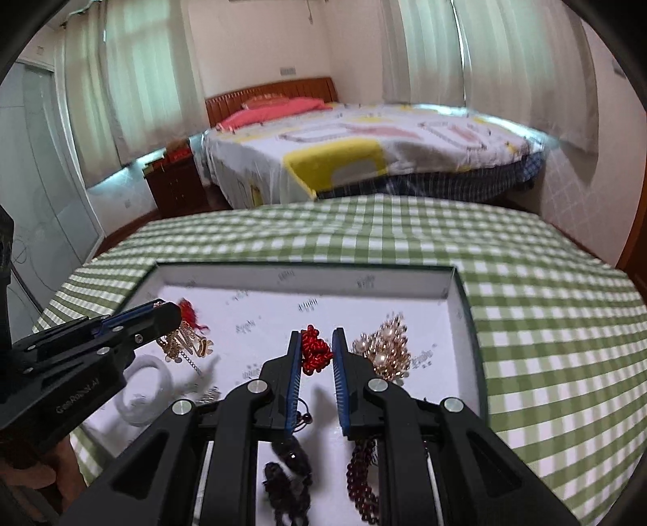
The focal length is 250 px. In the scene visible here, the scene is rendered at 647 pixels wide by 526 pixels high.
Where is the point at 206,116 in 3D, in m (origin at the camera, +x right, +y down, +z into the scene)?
(-0.980, -1.457, 1.726)

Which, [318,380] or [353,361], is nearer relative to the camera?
[353,361]

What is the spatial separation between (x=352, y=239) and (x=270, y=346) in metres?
0.147

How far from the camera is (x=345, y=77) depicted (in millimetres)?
1911

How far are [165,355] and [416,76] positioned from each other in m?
1.971

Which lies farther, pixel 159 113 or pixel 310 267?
pixel 159 113

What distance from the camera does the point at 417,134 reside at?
57.9 cm

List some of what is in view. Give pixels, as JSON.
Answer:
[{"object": "knotted red cord ornament", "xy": [316, 354]}]

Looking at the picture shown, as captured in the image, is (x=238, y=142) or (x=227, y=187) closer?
(x=238, y=142)

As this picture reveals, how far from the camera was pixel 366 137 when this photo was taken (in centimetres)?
47.8

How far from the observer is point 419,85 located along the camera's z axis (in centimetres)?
122.0

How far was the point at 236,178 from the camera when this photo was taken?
2.585 feet

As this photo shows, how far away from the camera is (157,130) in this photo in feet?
5.235

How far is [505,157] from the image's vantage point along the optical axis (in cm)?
67.6

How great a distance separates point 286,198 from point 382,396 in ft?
1.398

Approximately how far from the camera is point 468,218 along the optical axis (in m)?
0.329

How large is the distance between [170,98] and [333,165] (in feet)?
7.153

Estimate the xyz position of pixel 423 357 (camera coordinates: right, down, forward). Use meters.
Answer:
(0.079, 0.058, 0.163)
